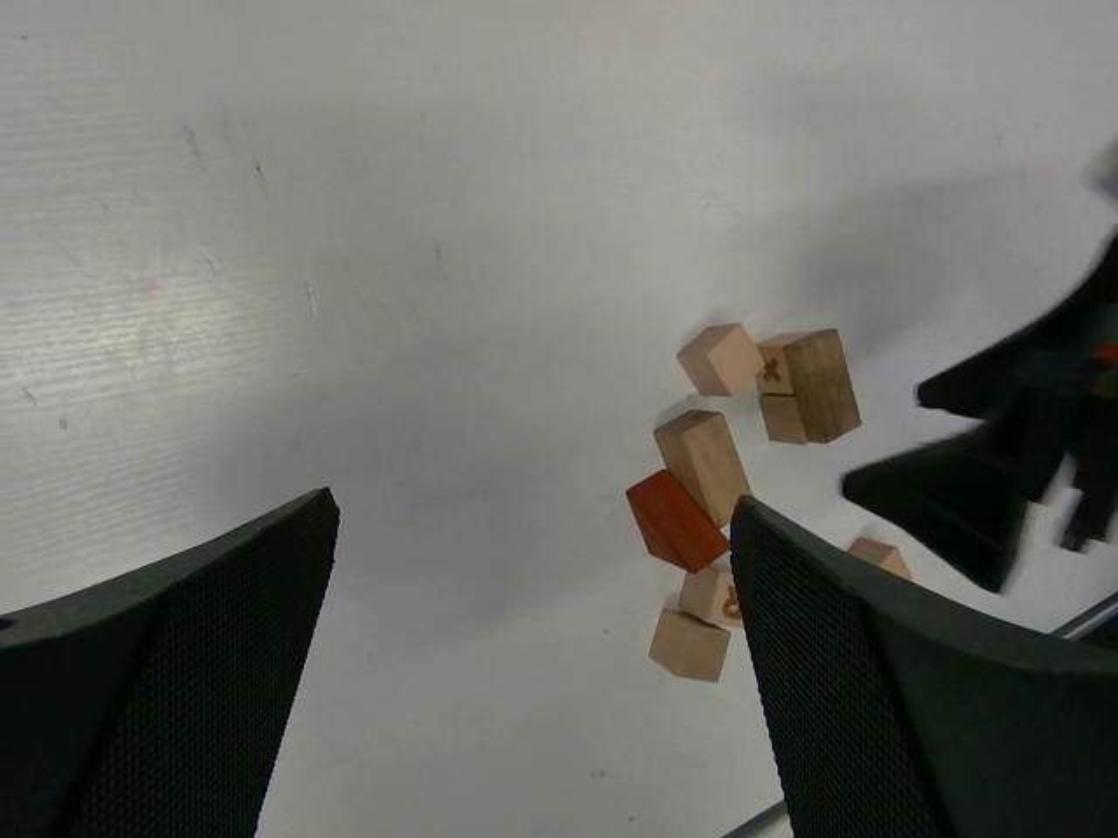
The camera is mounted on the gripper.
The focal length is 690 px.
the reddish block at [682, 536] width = 0.038 m
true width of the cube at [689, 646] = 0.041 m
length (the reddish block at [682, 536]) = 0.058 m
